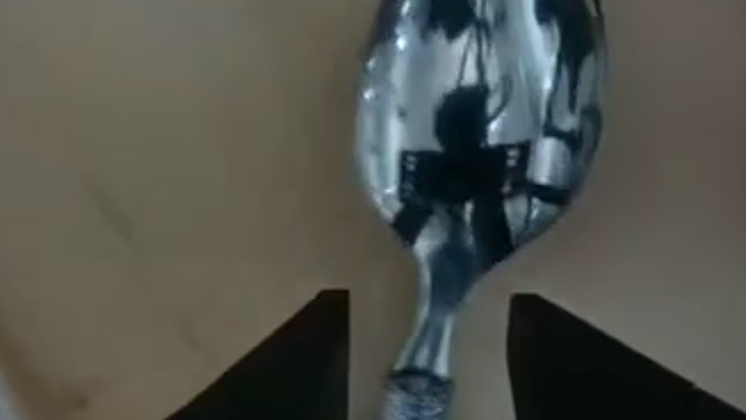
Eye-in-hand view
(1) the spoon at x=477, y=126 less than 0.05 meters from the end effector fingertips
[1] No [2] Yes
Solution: [2]
